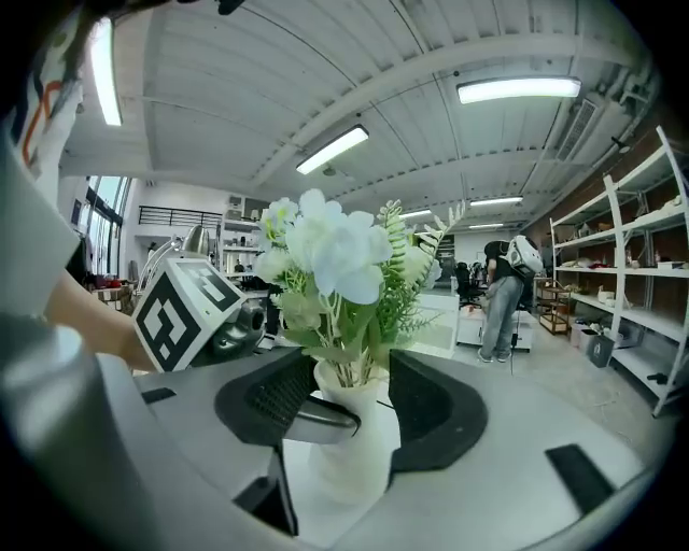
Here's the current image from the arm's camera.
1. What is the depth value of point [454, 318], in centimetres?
Looks like 103.4 cm.
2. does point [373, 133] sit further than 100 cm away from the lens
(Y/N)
Y
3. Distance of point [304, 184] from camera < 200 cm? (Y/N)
N
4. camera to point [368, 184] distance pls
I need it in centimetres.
About 334.9 cm.
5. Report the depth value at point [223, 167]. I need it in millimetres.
Its depth is about 2198 mm.
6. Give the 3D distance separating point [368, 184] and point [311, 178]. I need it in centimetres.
The distance is about 124.5 cm.
